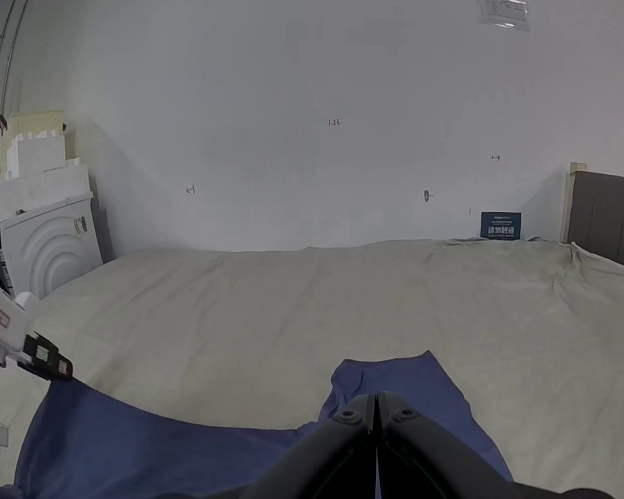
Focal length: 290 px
The depth at the spot at pixel (500, 200) is 95.0 cm.
The depth at the spot at pixel (588, 235) is 66.7 cm.
The depth at the spot at pixel (439, 90) is 89.9 cm.
The depth at the spot at pixel (266, 145) is 110.5 cm.
The depth at the spot at pixel (140, 254) is 126.3 cm.
The depth at the spot at pixel (527, 177) is 89.7 cm.
